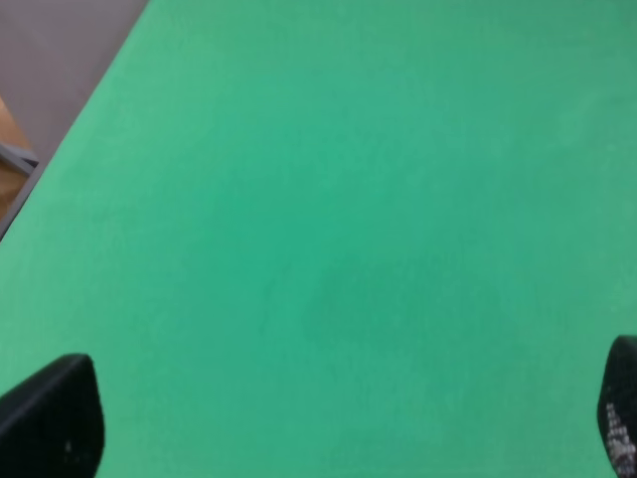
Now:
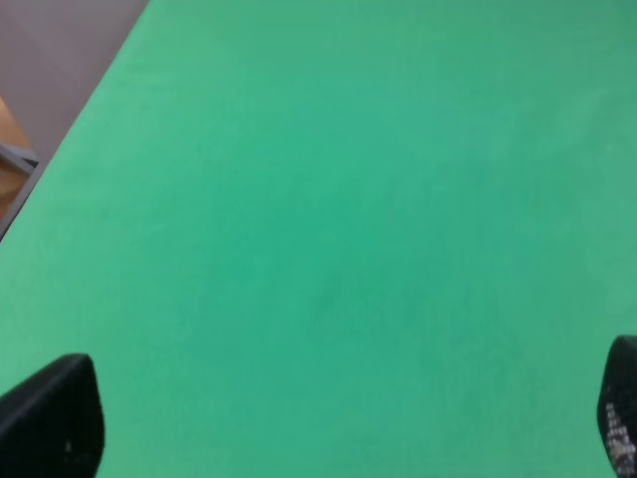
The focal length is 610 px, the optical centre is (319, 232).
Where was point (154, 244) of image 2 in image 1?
[153, 244]
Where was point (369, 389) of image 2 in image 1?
[369, 389]
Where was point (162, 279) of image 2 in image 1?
[161, 279]
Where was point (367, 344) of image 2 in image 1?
[367, 344]
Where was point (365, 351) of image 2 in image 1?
[365, 351]
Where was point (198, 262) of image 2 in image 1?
[197, 262]
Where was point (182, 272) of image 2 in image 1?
[181, 272]
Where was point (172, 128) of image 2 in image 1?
[171, 128]
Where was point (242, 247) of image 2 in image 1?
[241, 247]
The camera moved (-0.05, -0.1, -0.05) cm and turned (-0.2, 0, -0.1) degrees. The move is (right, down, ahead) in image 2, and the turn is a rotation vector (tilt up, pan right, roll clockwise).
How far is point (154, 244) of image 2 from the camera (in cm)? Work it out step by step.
Same point in image 1: (153, 244)
Lens distortion: small
With the camera's turn undone = (153, 244) rotated by (0.2, 0, 0.1) degrees = (153, 242)
Shift in y = 242 - 244 = -2 px, too small to triangulate
Depth ≈ 32.7 cm
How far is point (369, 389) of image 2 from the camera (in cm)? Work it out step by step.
Same point in image 1: (369, 389)
Lens distortion: small
With the camera's turn undone = (369, 389) rotated by (0.2, 0, 0.1) degrees = (369, 387)
Shift in y = 387 - 389 = -2 px, too small to triangulate
Depth ≈ 28.6 cm
